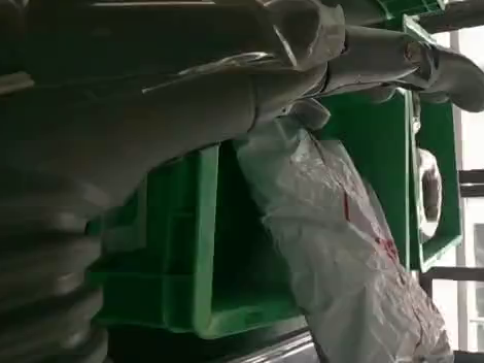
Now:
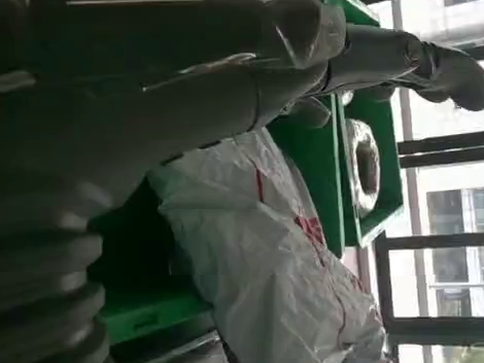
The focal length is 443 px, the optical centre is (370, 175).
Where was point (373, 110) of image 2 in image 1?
[438, 141]
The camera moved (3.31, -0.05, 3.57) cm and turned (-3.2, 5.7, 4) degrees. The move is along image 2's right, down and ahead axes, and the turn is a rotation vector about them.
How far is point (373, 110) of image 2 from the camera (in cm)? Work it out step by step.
In image 1: (438, 141)
Lens distortion: small
With the camera's turn undone = (438, 141) rotated by (3.2, -5.7, -4) degrees = (390, 113)
Disparity in x = 390 - 373 = 17 px
Pixels from centre = 390 - 370 = 20 px
Depth = (focal length * move right - pixels from centre * move ahead) / disparity = (443 * 3.31 - 20 * 3.57) / 17 = (1466.33 - 71.4) / 17 = 1394.93 / 17 = 82.1 cm
